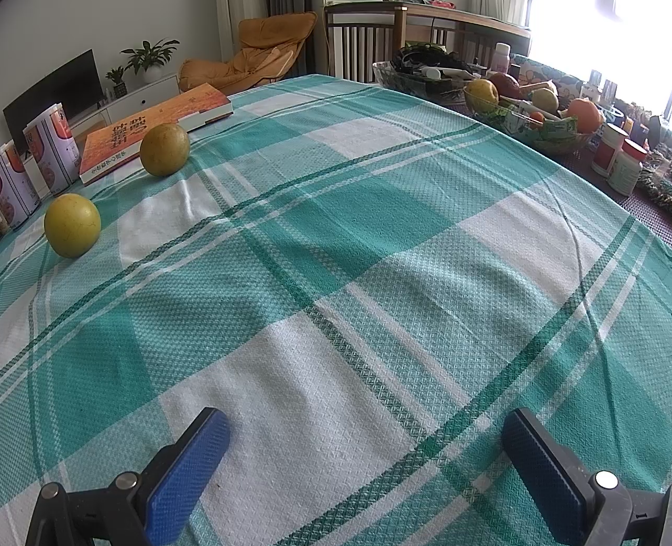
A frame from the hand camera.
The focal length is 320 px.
> How far into the scene is the point at (x=471, y=445), counting from the camera, in centimetres?
9.3
> How far back from the lens is the point at (x=208, y=226), in centimetres?
19.1
> Is the gap between the camera and the point at (x=529, y=93) smaller than 40 centimeters? Write 1 for yes and 0 for no.
0
